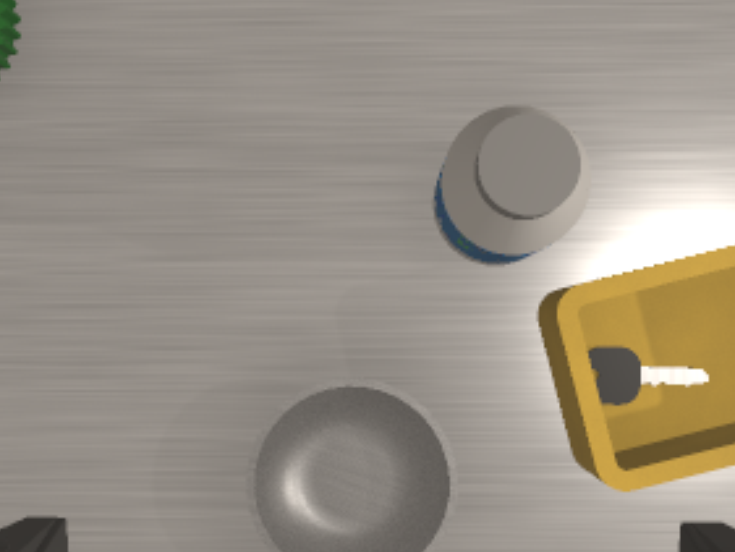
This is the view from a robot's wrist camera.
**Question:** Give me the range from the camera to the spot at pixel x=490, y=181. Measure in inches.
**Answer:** 12

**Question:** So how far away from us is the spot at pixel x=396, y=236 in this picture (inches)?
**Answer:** 16

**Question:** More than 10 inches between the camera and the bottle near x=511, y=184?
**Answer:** yes

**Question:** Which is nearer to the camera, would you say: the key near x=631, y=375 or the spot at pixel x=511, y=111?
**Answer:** spot at pixel x=511, y=111

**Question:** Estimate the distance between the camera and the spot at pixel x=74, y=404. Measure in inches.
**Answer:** 16

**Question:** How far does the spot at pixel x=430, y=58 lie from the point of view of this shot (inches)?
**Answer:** 16

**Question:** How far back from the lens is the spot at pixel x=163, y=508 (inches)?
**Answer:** 16

